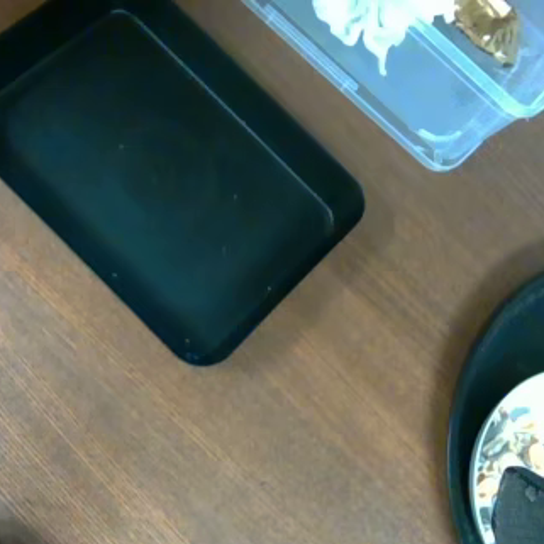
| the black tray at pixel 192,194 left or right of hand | left |
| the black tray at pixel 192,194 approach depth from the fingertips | 35.0 centimeters |
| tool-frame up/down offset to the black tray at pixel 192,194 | 3.9 centimeters down |
